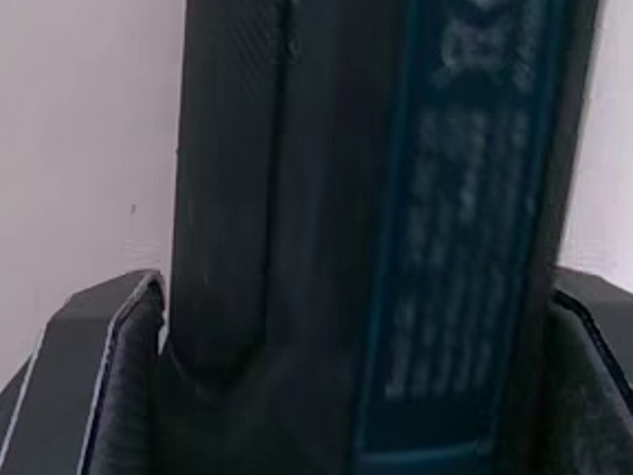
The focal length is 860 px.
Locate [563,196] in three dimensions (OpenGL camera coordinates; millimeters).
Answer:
(20, 3, -73)

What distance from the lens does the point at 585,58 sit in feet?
0.229

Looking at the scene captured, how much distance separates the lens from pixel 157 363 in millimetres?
83

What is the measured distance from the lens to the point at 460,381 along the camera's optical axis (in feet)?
0.234

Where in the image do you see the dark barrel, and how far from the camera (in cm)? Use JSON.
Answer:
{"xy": [398, 150], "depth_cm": 6.4}

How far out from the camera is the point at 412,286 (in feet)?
0.221

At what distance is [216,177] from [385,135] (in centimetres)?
1.7

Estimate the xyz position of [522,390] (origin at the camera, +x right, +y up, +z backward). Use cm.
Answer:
(1.8, -1.3, -7.6)

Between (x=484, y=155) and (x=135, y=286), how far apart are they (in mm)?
39

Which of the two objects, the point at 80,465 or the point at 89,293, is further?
the point at 89,293

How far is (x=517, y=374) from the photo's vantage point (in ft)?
0.245

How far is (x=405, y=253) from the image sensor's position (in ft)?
0.218

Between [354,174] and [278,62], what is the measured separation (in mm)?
11

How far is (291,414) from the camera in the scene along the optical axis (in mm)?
71

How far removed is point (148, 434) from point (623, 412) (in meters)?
0.042

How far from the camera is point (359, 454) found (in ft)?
0.232
